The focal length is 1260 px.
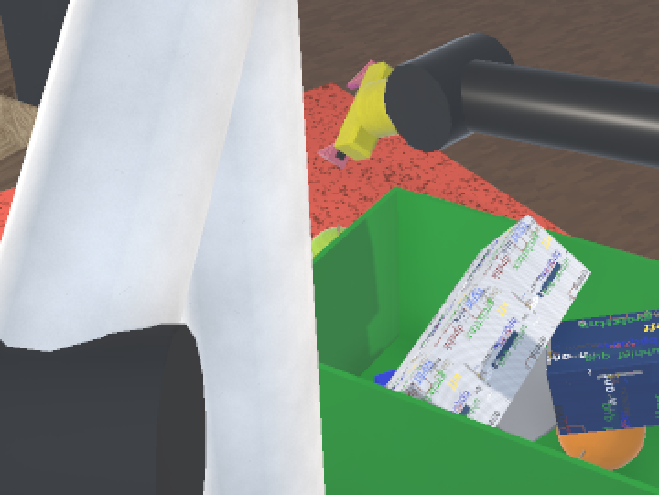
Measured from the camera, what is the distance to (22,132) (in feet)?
7.646

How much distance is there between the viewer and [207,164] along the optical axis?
527 mm

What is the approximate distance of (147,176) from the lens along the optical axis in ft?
1.642

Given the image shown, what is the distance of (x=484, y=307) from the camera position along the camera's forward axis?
970mm

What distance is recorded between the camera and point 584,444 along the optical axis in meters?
1.041
